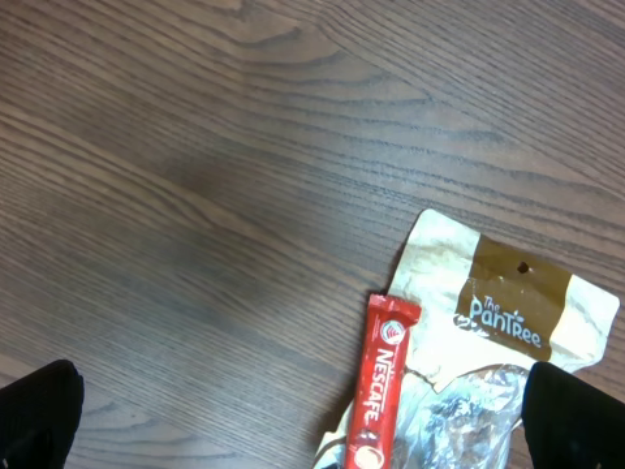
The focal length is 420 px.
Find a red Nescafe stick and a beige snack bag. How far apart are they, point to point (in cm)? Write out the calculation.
Red Nescafe stick: pixel (393, 314), depth ≈ 27.6 cm
Beige snack bag: pixel (514, 313), depth ≈ 27.9 cm
Offset across the image ≈ 8.1 cm
Depth offset = 27.9 - 27.6 = 0.3 cm
Total distance = √(offset across the image² + depth offset²) = √(8.1² + 0.3²) = 8.1 cm
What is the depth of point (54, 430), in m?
0.079
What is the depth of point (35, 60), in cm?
25.9
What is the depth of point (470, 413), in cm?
28.8
